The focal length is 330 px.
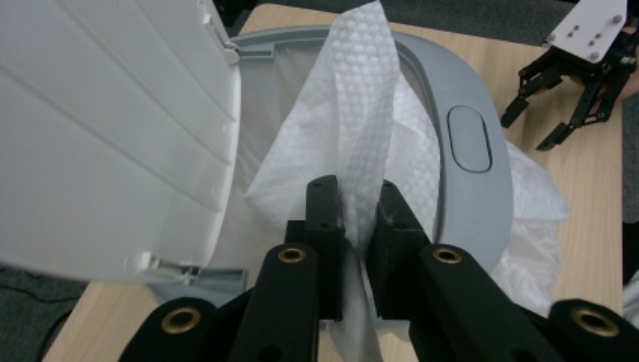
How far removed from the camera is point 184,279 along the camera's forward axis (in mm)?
154

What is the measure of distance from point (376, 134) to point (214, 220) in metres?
0.13

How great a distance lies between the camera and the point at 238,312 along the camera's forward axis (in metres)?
0.06

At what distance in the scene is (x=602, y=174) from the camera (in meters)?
0.41

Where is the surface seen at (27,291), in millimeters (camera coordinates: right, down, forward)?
(-996, 377, 1109)

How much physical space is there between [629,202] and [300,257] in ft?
4.72

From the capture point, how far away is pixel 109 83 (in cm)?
12.6

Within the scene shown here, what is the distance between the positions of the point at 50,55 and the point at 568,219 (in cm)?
49.3

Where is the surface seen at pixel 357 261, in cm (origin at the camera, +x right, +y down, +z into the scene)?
(1.0, 2.2, 8.9)

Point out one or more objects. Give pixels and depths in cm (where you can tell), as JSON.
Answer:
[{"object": "paper towel", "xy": [359, 128]}, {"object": "raised white lid", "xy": [113, 128], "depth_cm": 12.7}]

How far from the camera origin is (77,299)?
1.08 meters

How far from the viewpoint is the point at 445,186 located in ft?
0.54

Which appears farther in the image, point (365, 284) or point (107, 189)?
point (107, 189)

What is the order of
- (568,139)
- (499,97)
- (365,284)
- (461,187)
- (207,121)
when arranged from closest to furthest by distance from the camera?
(365,284)
(461,187)
(207,121)
(568,139)
(499,97)

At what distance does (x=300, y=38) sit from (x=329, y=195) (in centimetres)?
17.1

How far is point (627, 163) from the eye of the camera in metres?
1.12

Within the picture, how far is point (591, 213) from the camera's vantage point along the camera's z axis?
1.293 ft
